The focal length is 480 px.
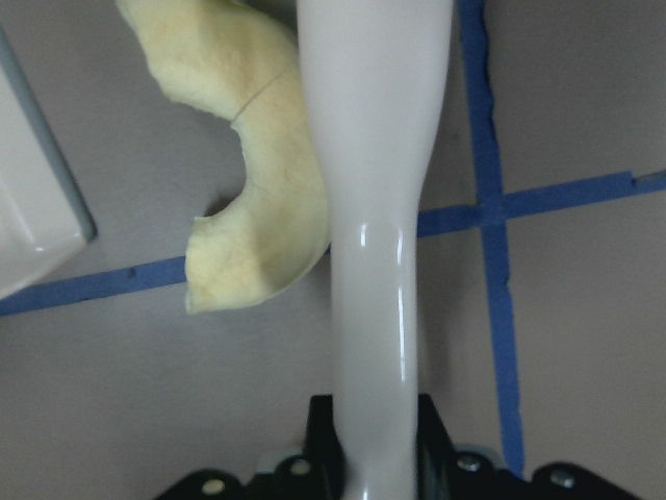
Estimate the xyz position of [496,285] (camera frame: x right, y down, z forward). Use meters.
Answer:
(0.063, 0.016, 0.192)

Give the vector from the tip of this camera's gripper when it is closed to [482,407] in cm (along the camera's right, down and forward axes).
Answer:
(5.1, 1.0, 4.8)

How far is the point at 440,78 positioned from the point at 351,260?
0.176 ft

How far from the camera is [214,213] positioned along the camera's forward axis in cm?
17.6

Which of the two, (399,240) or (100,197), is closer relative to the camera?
(399,240)

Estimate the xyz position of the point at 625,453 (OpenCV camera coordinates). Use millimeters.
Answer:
(132, 95, 220)

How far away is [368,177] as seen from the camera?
12.3cm

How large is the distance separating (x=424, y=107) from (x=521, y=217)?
0.263ft

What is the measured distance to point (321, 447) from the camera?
0.408 feet

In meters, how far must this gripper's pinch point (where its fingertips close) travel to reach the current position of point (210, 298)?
0.07

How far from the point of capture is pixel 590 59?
168 mm

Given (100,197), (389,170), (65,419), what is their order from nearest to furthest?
(389,170) < (100,197) < (65,419)

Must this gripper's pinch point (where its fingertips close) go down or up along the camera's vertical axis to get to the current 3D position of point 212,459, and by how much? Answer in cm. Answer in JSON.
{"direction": "down", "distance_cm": 3.3}

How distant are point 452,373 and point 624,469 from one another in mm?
101

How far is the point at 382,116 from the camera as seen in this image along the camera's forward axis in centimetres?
12.0

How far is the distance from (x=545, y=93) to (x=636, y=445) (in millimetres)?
165

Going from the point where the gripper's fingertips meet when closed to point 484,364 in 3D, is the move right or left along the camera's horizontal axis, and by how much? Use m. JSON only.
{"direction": "right", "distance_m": 0.050}

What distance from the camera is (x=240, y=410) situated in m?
0.20

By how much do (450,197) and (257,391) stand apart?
111 mm

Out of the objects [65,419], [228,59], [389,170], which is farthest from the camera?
[65,419]

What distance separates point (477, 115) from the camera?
0.17 m

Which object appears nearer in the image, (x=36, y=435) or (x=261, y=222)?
(x=261, y=222)

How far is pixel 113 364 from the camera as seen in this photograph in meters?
0.19

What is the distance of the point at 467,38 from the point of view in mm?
163

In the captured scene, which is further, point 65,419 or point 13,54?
point 65,419

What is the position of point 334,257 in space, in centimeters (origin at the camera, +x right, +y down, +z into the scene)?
(-0.1, 0.3, 12.9)

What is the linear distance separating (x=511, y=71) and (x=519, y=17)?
17 millimetres
